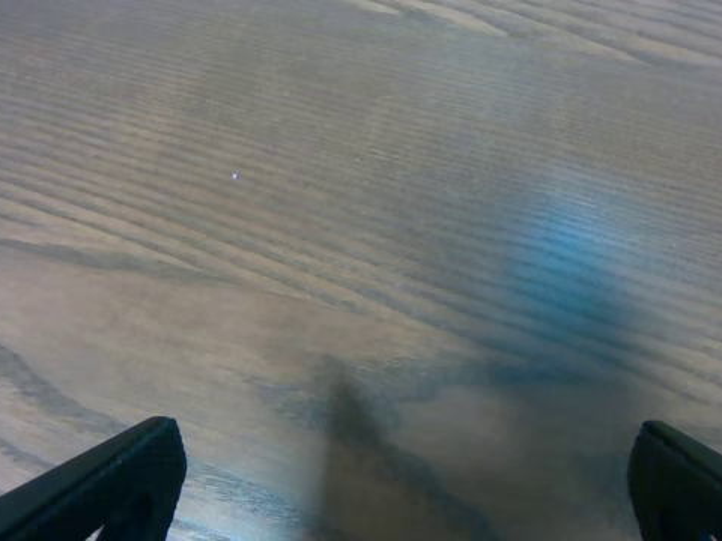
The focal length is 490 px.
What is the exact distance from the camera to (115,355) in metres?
0.197

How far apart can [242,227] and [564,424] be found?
6.05 inches

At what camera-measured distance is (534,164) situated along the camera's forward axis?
8.82 inches

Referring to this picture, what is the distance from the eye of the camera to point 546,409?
0.569ft

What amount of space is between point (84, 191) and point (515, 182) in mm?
198

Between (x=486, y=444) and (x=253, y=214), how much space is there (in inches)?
5.40

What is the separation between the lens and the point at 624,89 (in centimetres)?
24.2

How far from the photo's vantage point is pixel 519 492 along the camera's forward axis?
16.2 centimetres

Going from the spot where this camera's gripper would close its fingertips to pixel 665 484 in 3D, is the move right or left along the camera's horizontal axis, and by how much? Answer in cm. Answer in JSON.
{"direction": "right", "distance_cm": 4.5}

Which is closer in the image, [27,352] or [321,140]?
[27,352]

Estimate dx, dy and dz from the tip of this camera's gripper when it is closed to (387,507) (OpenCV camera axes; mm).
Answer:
(2, 46, 69)

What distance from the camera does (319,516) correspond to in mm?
165

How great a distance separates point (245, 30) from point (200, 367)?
19.4 cm

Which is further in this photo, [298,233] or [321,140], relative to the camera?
[321,140]

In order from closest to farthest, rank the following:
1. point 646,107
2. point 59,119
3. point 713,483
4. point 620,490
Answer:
point 713,483
point 620,490
point 646,107
point 59,119

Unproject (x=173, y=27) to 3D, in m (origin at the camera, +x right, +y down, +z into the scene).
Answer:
(-0.106, -0.138, 0.286)

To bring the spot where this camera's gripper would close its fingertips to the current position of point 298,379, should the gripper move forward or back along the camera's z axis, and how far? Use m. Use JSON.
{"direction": "forward", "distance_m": 0.092}

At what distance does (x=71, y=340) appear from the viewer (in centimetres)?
20.1

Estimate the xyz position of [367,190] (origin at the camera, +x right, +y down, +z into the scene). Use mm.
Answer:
(4, -37, 224)

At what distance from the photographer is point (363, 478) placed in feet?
0.553

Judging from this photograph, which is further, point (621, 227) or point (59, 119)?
point (59, 119)

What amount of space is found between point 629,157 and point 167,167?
0.720 ft

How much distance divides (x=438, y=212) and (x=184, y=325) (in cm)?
11.6

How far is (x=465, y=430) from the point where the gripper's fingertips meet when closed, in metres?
0.087

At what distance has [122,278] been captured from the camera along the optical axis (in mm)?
213

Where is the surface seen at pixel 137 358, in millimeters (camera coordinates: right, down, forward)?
(-86, 34, 196)

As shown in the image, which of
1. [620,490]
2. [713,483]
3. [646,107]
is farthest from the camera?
[646,107]
